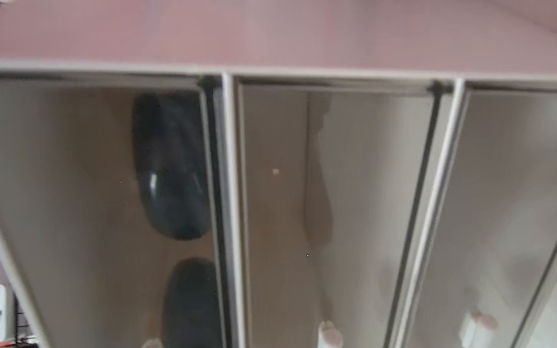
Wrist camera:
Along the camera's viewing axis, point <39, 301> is 11 centimetres out.
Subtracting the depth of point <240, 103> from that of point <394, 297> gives 3 centimetres.
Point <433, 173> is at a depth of 10 centimetres.
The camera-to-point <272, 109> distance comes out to 9 centimetres.
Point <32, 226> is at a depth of 10 centimetres.
